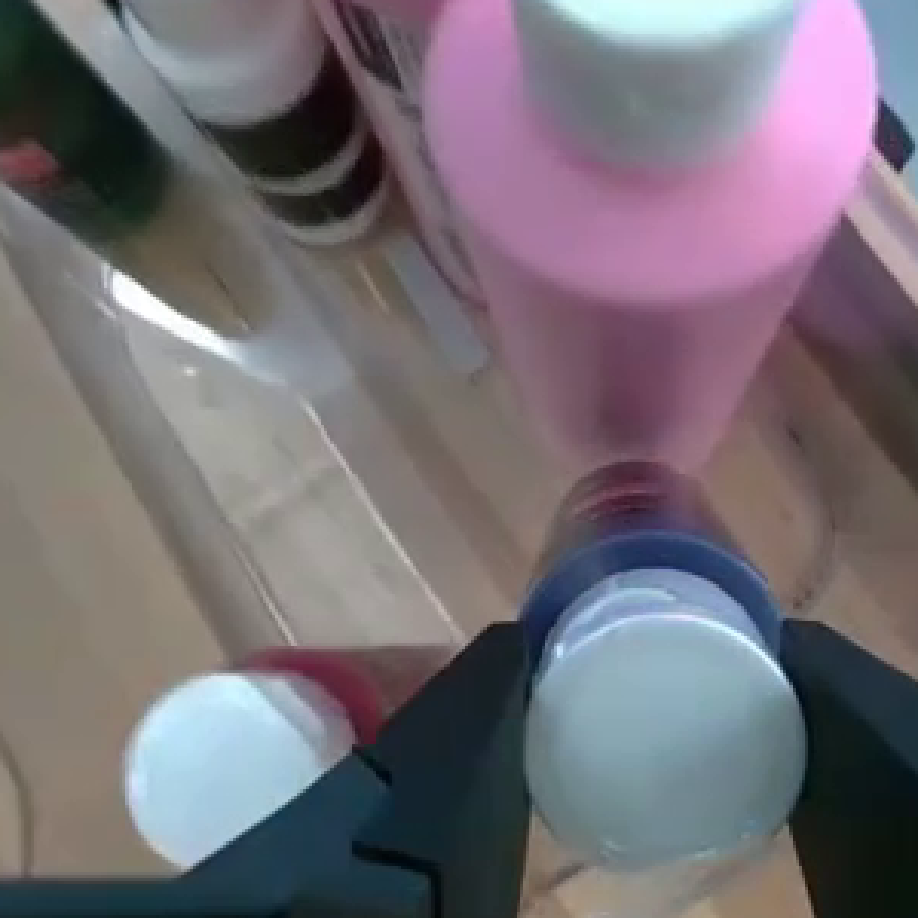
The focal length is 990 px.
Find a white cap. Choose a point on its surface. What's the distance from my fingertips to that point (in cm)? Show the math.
Where the fingertips would meet: at (665, 656), depth ≈ 10.9 cm
White cap: at (237, 742), depth ≈ 13.3 cm
Forward = object depth − fingertip depth = 13.3 − 10.9 = 2.4 cm
Right of the fingertips ≈ -5.5 cm
Down from the fingertips ≈ 1.6 cm
Distance = √(forward² + right² + down²) = √(2.4² + (-5.5)² + 1.6²) = 6.2 cm
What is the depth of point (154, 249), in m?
0.25
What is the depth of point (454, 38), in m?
0.11
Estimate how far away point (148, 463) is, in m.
0.24
